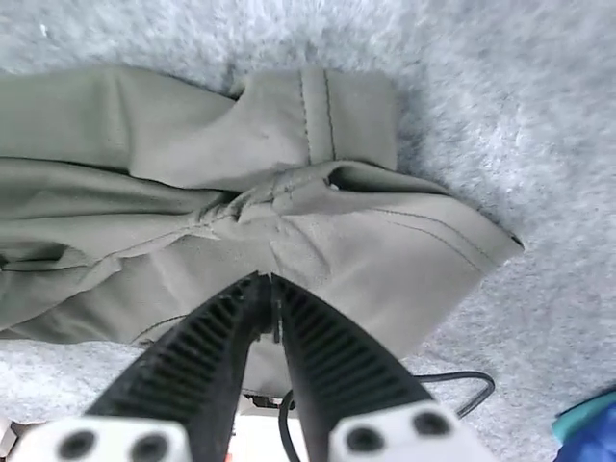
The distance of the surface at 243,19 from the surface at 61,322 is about 170 mm.
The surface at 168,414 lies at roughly 82 mm from the camera.
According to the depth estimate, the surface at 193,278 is 189 mm from the camera.
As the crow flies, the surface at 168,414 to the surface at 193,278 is 110 mm.
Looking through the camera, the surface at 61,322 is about 213 mm away.
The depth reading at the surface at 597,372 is 230 mm.
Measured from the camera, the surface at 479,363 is 233 mm away.
